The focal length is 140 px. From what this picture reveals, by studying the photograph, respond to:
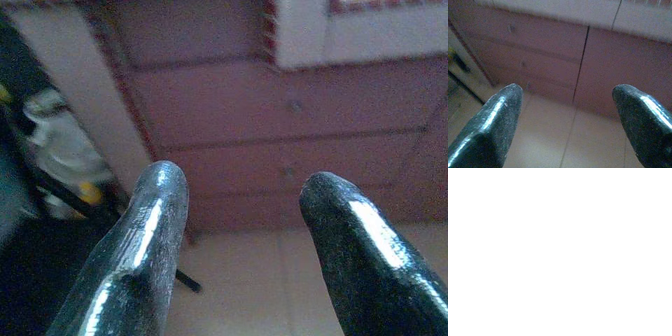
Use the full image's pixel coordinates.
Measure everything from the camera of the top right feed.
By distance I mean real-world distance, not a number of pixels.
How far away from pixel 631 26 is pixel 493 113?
30.0cm

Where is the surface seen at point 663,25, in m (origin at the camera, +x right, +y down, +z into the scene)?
(0.189, -0.102, 0.255)

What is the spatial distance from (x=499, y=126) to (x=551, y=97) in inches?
30.80

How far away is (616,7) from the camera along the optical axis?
0.259 metres

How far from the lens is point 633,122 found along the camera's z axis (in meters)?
0.075

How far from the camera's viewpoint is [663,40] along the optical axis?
0.913 ft

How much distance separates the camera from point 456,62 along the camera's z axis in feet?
2.867

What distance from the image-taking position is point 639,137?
0.070 metres

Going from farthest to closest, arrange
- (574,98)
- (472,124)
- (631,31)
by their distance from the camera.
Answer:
(574,98)
(631,31)
(472,124)

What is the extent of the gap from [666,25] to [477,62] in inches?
31.39

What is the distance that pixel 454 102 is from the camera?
2.739ft

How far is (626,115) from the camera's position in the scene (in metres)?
0.083

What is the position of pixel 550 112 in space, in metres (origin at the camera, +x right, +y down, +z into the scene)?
(-0.056, 0.177, 0.813)

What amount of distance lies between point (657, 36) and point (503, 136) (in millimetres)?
323

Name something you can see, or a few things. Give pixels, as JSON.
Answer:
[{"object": "cabinet doors", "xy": [616, 67]}]

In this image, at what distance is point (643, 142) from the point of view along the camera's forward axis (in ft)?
0.222

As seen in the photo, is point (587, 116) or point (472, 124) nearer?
point (472, 124)

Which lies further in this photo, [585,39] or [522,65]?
[522,65]
